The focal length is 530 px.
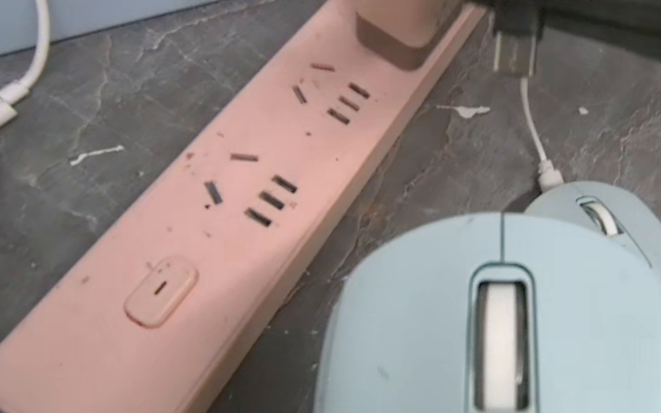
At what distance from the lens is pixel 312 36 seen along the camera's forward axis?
0.202 metres

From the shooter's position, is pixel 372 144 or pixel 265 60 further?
pixel 265 60

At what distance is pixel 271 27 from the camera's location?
241mm

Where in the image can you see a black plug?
(514,42)

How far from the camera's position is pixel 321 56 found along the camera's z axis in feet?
0.653

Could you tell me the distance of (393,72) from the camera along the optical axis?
19.7cm

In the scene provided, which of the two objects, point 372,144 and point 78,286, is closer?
point 78,286

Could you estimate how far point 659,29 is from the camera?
8.6cm

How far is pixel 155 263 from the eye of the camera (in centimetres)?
16.6

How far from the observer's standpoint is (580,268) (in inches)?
3.00

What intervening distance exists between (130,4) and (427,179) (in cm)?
12.0

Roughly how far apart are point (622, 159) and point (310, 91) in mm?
139

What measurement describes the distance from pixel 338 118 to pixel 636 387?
0.137m

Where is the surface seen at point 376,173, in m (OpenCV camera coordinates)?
(0.019, -0.012, 0.212)

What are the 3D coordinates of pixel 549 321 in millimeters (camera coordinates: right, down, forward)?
(32, 16, 73)

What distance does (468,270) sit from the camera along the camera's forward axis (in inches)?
3.23
